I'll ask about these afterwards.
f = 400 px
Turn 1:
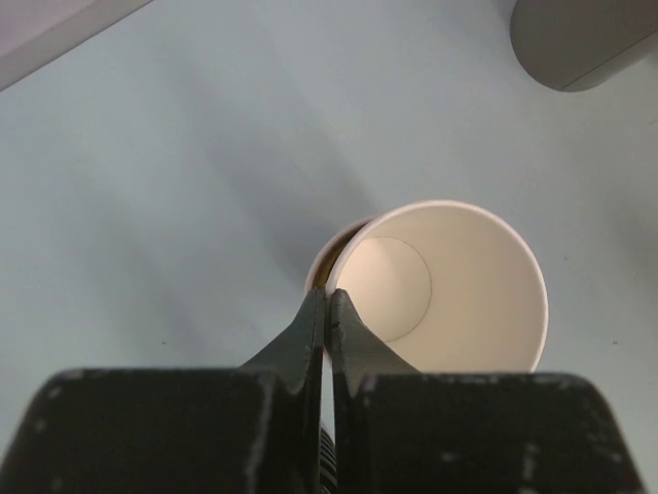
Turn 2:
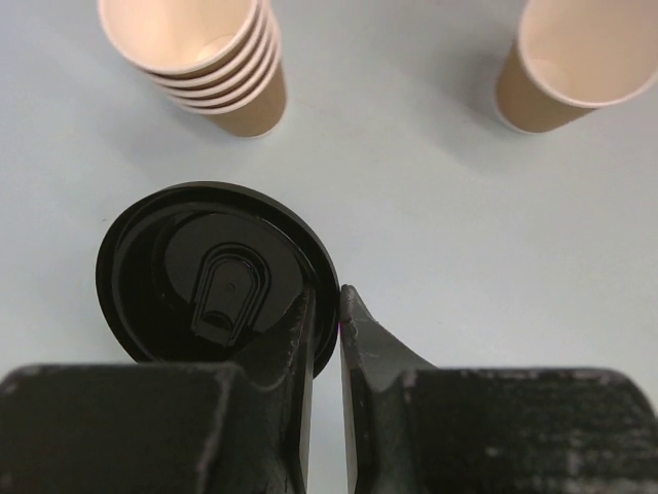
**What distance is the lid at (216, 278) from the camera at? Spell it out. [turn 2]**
Seventeen centimetres.

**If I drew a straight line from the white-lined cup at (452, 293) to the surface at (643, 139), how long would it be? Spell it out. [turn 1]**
Twenty-eight centimetres.

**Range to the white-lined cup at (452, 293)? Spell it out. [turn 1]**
Twenty-one centimetres.

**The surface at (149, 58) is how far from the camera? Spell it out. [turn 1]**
Thirty-two centimetres.

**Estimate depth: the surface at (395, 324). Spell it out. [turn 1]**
Twenty-three centimetres.

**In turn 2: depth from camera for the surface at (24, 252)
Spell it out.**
Thirty-five centimetres.

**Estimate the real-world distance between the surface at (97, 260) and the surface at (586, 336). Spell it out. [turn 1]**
Forty-two centimetres.

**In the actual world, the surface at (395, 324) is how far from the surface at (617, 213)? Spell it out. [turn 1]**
Twenty-five centimetres.

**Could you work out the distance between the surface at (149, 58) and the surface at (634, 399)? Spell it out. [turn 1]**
Fifty centimetres.

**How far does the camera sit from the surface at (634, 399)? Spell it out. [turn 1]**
Thirty-five centimetres.

